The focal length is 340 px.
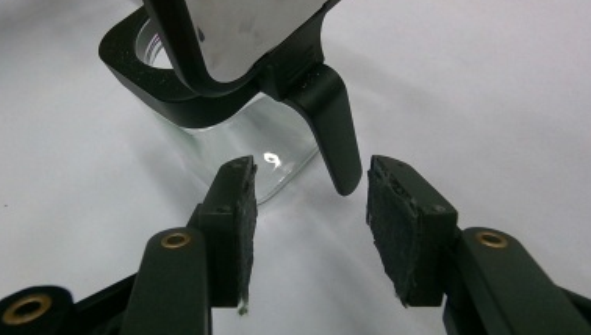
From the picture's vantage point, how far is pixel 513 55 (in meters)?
0.199

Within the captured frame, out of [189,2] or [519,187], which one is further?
[519,187]

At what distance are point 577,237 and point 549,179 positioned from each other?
0.090ft

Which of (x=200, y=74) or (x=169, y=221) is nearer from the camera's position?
(x=200, y=74)

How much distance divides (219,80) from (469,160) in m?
0.135

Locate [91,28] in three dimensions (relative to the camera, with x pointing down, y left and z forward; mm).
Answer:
(-131, 193, 313)

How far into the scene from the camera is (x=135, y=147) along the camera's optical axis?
214mm

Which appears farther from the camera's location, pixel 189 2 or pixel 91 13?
pixel 91 13

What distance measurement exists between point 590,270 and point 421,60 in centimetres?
13.5

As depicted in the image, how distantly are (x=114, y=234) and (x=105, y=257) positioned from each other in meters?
0.013

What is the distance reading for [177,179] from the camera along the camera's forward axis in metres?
0.193

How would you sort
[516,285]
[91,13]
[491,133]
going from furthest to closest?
[91,13] → [491,133] → [516,285]

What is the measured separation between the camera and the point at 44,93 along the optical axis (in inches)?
10.61

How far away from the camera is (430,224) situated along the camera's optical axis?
71 mm

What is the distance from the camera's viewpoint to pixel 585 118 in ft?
0.552

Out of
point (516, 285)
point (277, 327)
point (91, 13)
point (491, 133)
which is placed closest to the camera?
point (516, 285)

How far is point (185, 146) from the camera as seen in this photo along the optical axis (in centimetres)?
20.7

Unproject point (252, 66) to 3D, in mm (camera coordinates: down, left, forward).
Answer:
(-27, 11, 89)

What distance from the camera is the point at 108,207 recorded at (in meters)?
0.192

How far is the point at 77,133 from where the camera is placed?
0.233 m

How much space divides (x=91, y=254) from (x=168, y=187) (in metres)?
0.052

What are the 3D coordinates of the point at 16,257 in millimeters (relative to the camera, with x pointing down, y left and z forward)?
(50, 156, 184)

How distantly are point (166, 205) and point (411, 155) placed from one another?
0.437ft
